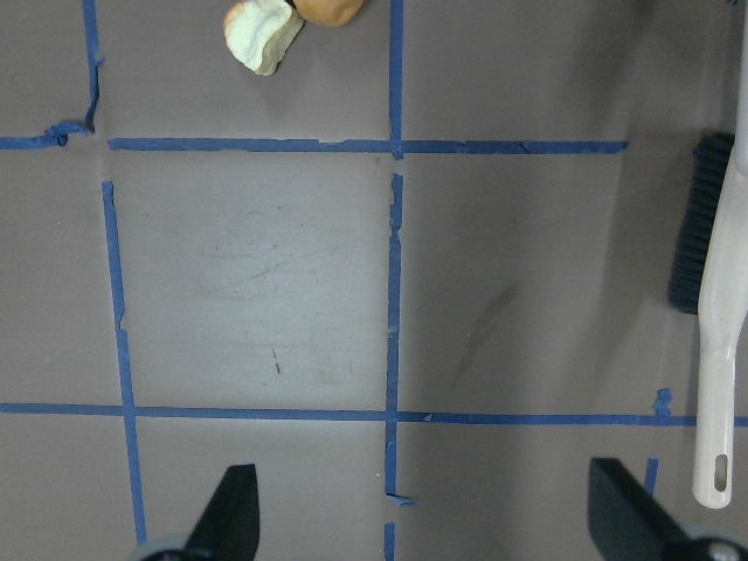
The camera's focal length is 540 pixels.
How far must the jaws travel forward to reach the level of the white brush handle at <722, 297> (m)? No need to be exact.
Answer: 0.24
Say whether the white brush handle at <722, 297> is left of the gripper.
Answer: no
